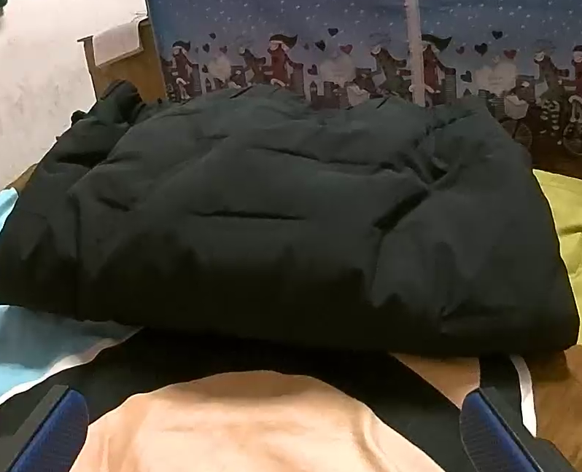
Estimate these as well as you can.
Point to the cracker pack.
I can't see the cracker pack here.
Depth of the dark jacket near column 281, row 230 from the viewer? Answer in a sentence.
The dark jacket near column 281, row 230 sits about 302 mm away.
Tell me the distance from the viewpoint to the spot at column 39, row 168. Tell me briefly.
Looks like 409 mm.
